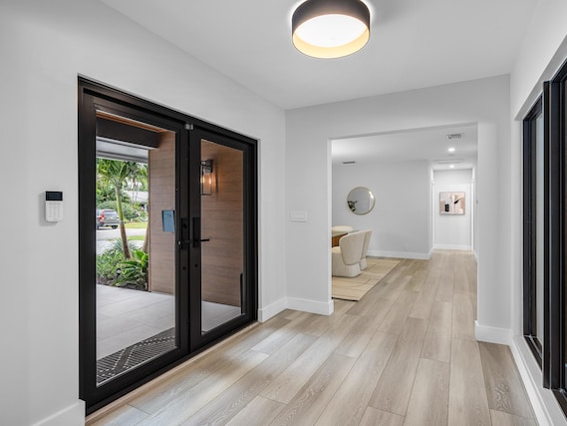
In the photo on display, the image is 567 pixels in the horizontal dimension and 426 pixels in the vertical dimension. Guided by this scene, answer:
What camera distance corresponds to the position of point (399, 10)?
6.56 feet

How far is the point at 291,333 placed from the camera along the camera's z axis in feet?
10.6

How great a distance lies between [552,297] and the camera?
177 cm

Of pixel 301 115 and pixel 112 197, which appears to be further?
pixel 301 115

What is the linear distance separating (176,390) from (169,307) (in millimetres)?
629

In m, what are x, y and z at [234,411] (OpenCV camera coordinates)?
(-0.31, 1.25, 2.00)

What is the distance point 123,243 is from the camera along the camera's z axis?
2298mm

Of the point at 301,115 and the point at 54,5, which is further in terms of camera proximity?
the point at 301,115

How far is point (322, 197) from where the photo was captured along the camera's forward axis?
3802mm

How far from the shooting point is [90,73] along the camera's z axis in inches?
76.1

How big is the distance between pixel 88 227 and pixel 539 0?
10.1ft

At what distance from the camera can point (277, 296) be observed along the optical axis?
3885 mm

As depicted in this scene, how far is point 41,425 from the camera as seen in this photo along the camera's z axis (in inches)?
67.1

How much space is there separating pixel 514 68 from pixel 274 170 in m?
2.53

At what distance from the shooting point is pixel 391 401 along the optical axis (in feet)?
6.75

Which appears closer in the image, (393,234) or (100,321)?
(100,321)

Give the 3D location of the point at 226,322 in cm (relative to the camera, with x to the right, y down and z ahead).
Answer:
(-57, 110, 320)

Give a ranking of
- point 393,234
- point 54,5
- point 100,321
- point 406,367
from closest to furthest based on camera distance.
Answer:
point 54,5 → point 100,321 → point 406,367 → point 393,234

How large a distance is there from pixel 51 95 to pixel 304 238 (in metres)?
2.81

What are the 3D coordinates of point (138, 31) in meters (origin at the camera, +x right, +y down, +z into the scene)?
(-1.00, -1.26, 2.23)

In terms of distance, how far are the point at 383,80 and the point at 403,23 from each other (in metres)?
0.95

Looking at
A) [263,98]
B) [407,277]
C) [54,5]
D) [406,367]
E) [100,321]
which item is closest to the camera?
[54,5]

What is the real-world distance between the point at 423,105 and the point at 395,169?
535 centimetres
